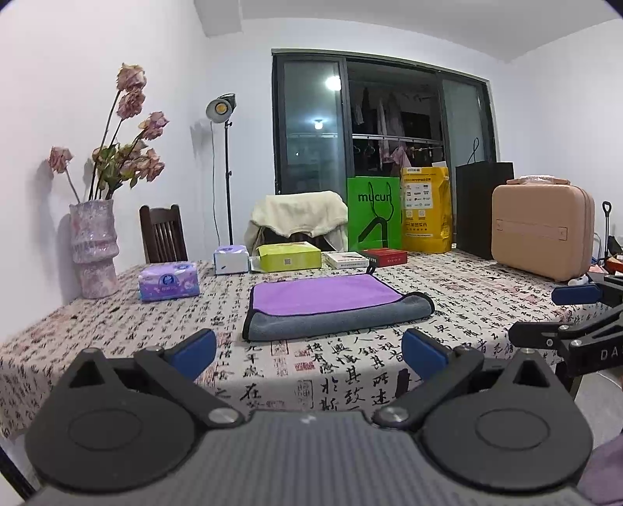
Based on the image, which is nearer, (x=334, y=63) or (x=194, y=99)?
(x=194, y=99)

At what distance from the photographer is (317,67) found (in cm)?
224.6

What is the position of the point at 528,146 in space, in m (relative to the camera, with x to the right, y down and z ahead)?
(2.599, -1.344, 2.524)

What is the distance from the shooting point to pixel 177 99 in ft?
4.789

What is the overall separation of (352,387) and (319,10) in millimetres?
3015

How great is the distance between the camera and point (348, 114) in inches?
92.51

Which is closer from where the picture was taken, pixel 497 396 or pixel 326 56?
pixel 497 396

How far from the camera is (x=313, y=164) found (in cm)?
245.8

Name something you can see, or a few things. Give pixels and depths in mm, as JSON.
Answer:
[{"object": "yellow bag", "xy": [426, 208], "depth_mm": 958}, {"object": "yellow-green box", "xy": [288, 257], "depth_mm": 811}, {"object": "red box", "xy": [386, 257], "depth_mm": 813}, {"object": "vase", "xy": [95, 249], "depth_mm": 560}, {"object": "green bag", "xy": [373, 218], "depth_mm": 960}, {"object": "towel stand tissue packs", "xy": [169, 281], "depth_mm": 570}]

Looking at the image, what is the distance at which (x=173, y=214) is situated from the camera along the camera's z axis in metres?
1.406

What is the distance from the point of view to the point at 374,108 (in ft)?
11.256

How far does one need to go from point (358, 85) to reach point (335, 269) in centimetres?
345.9

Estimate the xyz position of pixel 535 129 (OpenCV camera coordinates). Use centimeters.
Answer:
(279.6, -161.2, 250.3)

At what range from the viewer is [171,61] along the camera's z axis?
1265mm

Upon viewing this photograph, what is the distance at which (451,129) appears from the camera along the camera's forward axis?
2.493 metres

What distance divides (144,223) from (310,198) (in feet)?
3.394

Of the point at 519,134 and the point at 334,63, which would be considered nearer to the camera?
the point at 334,63

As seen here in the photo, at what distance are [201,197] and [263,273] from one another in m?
1.496
